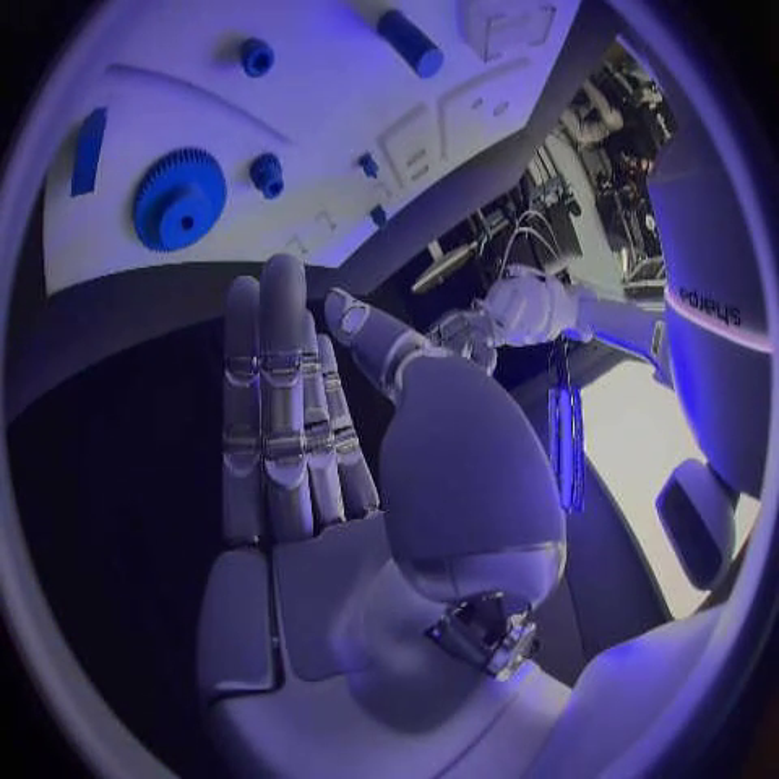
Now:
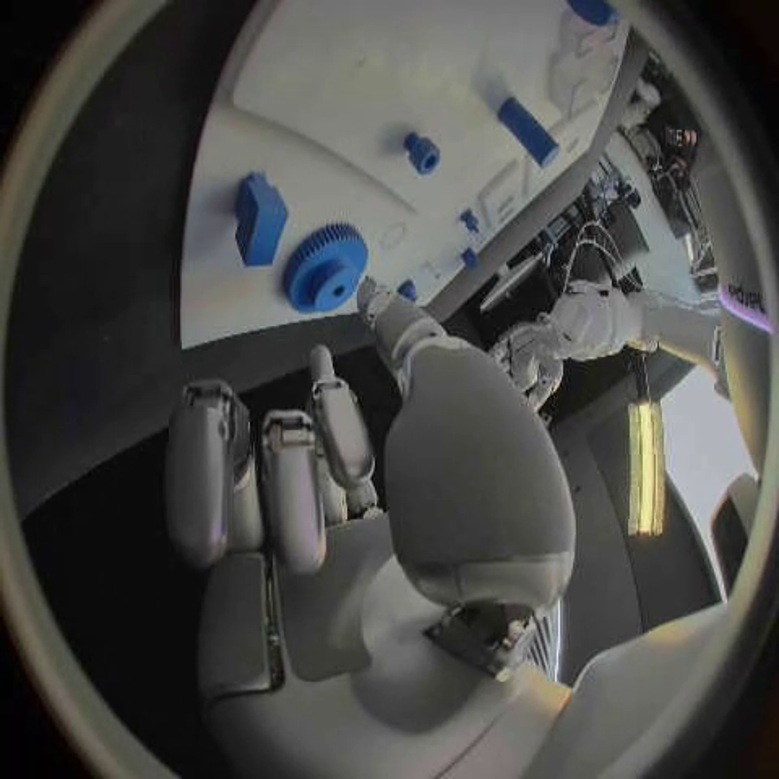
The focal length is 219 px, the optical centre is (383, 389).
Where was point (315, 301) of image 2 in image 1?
[160, 233]
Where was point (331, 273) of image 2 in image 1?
[175, 200]
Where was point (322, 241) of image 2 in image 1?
[165, 166]
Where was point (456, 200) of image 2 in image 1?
[346, 136]
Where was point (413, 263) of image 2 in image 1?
[302, 209]
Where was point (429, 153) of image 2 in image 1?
[258, 51]
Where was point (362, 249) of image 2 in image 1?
[218, 177]
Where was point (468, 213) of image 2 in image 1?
[367, 157]
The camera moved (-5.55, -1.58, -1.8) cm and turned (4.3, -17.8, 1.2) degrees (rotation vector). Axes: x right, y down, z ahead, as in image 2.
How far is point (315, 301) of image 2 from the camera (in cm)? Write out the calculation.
Same point in image 1: (160, 233)
Lens distortion: too large to triangulate
Depth by eye ≈ 12.8 cm
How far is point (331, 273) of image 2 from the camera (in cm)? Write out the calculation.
Same point in image 1: (175, 200)
Lens distortion: too large to triangulate
Depth by eye ≈ 12.0 cm
